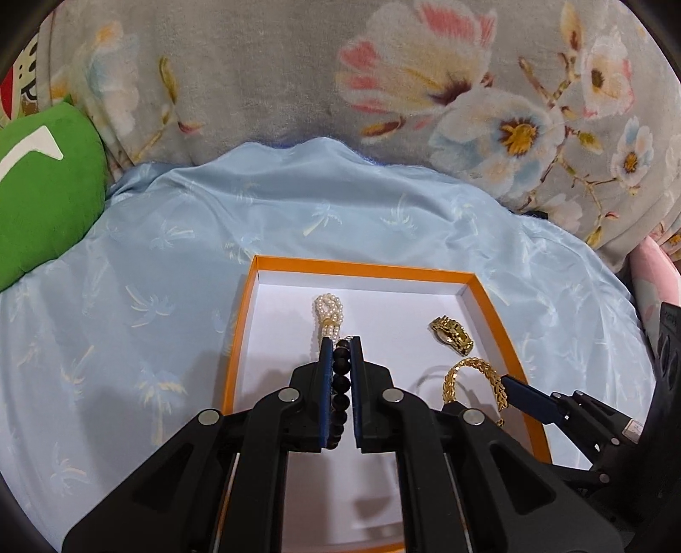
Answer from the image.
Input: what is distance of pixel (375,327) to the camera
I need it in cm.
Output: The depth is 20.8 cm.
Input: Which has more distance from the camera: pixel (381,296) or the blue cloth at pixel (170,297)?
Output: Pixel (381,296) is more distant.
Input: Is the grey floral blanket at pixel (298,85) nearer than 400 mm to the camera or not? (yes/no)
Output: Yes
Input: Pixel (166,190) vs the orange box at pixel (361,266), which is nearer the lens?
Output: Should be the orange box at pixel (361,266).
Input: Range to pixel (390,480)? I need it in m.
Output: The camera is 0.124 m from pixel (390,480).
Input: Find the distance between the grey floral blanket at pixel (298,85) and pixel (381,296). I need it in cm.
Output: approx 25.9 cm
